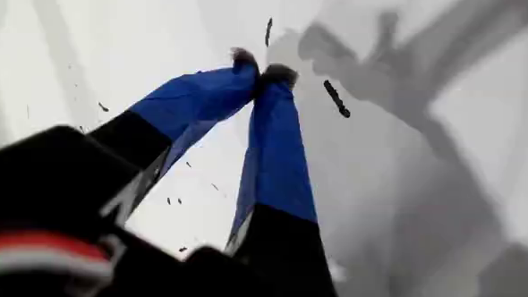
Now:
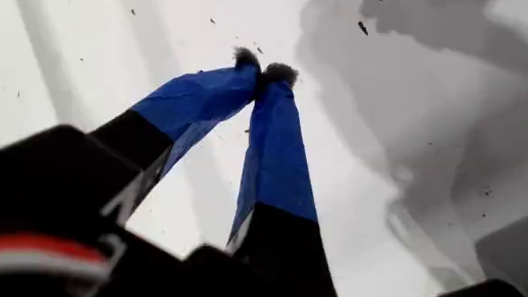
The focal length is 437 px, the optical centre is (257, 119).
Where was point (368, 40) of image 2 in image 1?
hidden
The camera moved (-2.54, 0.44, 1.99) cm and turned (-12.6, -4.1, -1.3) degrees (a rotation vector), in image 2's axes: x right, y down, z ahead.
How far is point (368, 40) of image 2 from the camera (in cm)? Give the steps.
Match in image 1: hidden, so can't triangulate
Depth by eye ≈ 18.3 cm
